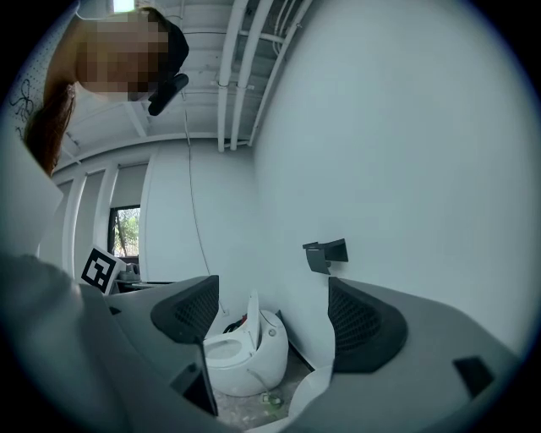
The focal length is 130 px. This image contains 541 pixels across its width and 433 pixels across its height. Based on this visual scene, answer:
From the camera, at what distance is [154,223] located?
1.188 meters

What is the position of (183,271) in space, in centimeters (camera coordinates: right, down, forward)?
(-95.7, 60.7, 117.8)

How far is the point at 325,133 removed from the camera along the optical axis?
51.6 centimetres

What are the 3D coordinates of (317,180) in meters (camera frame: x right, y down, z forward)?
(0.233, -0.177, 0.608)

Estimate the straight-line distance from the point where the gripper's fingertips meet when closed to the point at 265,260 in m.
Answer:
1.440

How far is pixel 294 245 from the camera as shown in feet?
2.813

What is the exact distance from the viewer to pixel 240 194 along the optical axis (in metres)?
1.597

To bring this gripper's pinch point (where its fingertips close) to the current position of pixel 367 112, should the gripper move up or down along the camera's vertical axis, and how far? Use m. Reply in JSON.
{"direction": "up", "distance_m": 0.414}

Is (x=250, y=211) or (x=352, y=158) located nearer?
(x=352, y=158)

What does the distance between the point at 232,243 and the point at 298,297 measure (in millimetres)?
908

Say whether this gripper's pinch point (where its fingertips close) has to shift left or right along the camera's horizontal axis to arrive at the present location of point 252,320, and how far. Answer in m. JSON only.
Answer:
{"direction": "left", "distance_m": 0.125}

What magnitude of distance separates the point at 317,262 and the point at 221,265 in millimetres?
1164

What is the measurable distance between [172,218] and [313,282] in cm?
155.6

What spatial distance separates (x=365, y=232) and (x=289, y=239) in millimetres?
584

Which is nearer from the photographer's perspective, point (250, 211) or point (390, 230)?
point (390, 230)

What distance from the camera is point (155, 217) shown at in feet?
3.970

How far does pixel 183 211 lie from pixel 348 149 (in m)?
1.635

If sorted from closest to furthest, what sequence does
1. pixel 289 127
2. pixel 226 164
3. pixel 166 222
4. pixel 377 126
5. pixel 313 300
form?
pixel 377 126, pixel 313 300, pixel 289 127, pixel 166 222, pixel 226 164

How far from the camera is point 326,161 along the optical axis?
533 millimetres

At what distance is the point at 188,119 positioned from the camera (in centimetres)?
130.2

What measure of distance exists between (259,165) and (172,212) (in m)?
1.202

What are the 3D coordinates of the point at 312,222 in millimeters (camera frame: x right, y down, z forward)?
(222, 38, 668)

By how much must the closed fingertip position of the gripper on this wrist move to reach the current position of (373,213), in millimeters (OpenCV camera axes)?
(344, -60, 249)

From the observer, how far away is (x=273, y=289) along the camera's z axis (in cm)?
133.2

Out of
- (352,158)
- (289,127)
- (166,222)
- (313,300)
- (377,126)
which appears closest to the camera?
(377,126)

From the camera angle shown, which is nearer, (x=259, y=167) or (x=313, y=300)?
(x=313, y=300)

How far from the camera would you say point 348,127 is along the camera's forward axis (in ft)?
1.291
